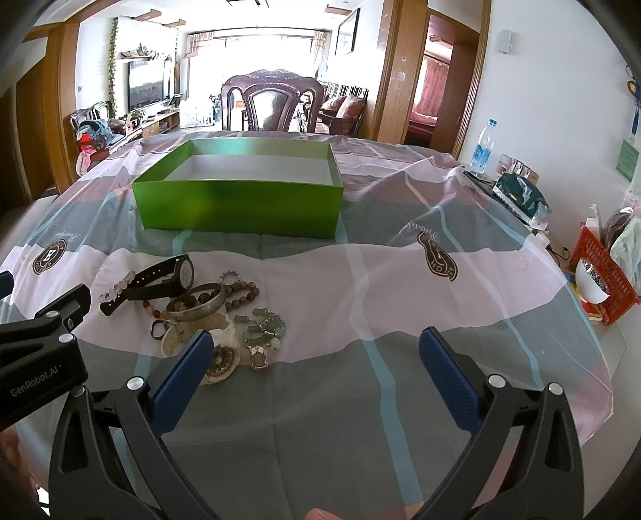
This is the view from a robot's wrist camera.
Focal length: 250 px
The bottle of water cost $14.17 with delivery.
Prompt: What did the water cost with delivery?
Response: It cost $14.17 with delivery.

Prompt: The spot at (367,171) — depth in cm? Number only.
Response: 53.4

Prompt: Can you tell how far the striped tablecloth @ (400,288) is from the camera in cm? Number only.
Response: 25.4

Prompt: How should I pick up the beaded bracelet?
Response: Grip it gently and lift it slowly so it doesn't snag on the other jewellery in the pile.

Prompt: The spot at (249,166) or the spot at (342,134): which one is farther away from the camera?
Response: spot at (342,134)

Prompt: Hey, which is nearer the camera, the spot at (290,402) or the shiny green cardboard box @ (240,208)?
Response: spot at (290,402)

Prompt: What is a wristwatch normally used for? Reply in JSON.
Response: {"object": "wristwatch", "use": "telling the time"}

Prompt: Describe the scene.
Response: A table in a home is covered with a patterned cloth, with an open green box and a small pile of accessories on it. Behind it are a wooden chair, a television and a bright window, and a red basket sits off to the right. Black gripper jaws reach in from the bottom of the view.

